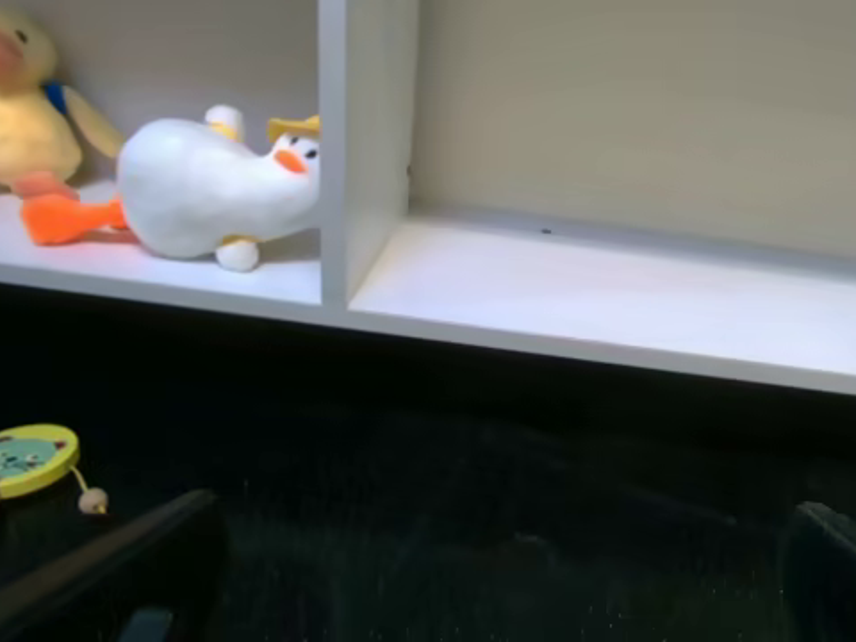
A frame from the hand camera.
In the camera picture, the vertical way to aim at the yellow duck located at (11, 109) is up.
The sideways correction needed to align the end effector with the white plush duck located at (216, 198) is 157 millimetres to the left.
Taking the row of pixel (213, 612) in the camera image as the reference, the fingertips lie above it.
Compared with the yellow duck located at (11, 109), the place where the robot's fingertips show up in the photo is lower.
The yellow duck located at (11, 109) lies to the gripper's left.
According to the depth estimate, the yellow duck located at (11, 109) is 366 millimetres from the camera.
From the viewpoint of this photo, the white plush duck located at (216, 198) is 307 millimetres away.
